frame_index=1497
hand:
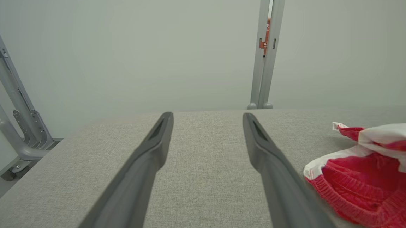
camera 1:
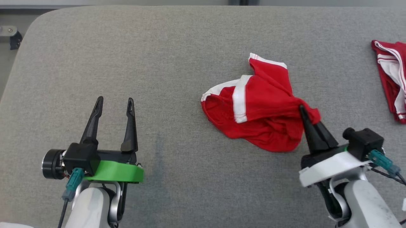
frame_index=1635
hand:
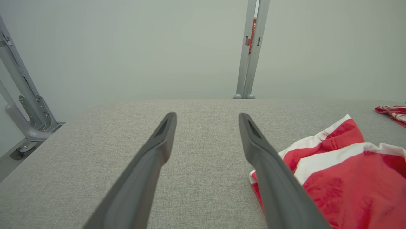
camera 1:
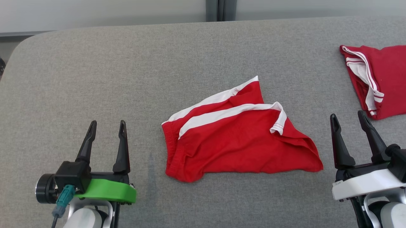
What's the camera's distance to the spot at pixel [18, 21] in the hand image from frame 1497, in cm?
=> about 57.7 cm
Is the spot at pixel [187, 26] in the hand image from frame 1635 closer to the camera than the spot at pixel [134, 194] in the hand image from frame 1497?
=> nope
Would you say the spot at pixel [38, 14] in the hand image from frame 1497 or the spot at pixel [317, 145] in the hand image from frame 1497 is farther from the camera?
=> the spot at pixel [38, 14] in the hand image from frame 1497
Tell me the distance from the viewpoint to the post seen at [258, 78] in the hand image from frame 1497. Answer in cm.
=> about 69.1 cm
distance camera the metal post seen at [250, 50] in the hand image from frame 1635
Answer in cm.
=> about 66.3 cm
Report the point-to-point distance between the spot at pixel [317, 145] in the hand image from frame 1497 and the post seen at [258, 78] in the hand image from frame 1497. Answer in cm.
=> about 44.1 cm
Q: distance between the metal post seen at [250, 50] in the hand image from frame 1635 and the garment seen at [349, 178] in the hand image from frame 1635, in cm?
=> about 59.3 cm
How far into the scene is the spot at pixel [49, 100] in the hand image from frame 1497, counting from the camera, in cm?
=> about 73.9 cm
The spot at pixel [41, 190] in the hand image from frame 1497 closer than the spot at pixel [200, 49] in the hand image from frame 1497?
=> yep
